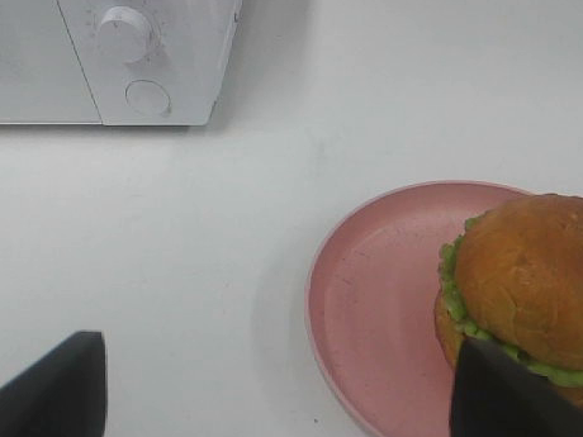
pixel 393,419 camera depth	36 cm.
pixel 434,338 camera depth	40 cm.
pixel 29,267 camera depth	46 cm.
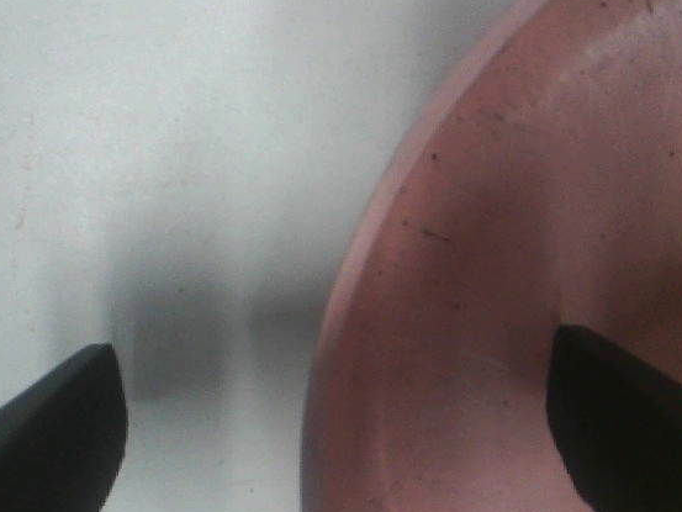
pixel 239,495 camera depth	14 cm.
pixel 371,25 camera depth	12 cm.
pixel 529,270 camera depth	12 cm.
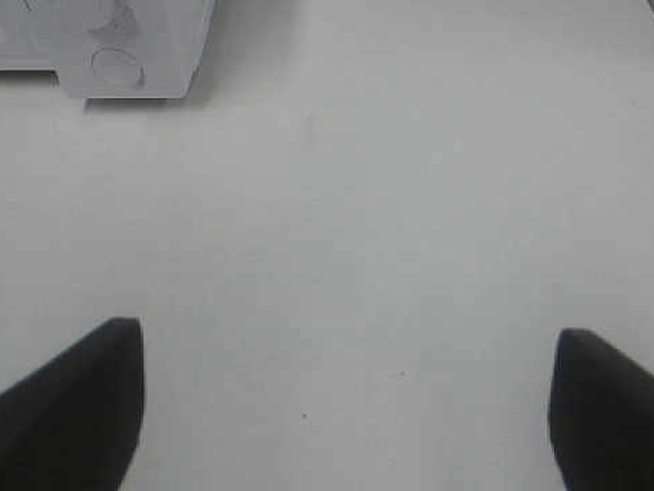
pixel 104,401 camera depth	10 cm.
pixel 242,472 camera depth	36 cm.
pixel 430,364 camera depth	39 cm.
